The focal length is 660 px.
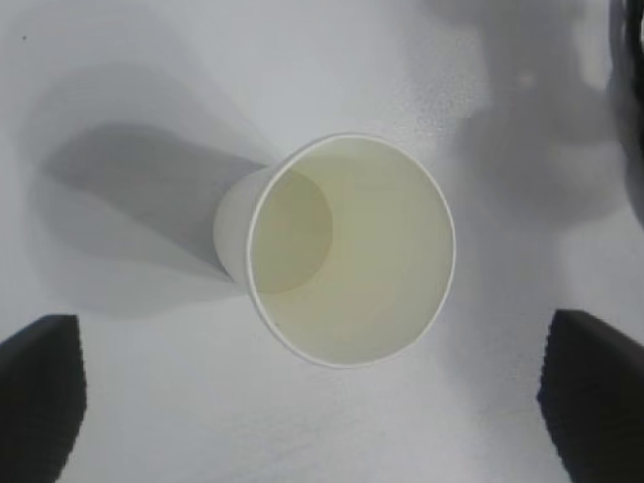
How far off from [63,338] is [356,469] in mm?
213

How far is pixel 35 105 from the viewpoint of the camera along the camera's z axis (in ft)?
0.76

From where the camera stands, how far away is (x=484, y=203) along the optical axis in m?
0.32

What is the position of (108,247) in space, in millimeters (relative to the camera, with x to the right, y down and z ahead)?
(-79, 2, 247)

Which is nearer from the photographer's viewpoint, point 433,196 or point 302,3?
point 433,196

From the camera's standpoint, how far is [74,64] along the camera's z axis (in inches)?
9.29

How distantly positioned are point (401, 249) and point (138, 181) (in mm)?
101

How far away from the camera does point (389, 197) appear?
0.771 feet

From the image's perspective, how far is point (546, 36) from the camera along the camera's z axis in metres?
0.33

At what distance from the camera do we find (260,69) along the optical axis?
0.27m

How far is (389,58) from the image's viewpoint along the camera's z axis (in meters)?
0.29

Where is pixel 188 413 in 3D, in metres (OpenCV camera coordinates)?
(-0.052, 0.067, 0.265)

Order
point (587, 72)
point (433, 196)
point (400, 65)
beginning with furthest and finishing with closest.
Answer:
point (587, 72) > point (400, 65) > point (433, 196)

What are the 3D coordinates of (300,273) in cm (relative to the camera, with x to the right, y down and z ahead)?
(-0.9, 1.3, 27.9)

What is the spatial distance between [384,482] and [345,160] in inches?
6.20

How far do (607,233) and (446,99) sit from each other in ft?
0.40

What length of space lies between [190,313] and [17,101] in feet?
0.33

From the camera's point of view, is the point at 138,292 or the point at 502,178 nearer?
the point at 138,292

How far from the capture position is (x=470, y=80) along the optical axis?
30.8 centimetres

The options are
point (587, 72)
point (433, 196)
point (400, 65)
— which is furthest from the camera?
point (587, 72)

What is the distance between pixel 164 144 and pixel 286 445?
0.442 ft

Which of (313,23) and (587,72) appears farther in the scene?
(587,72)

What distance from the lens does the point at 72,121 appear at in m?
0.24
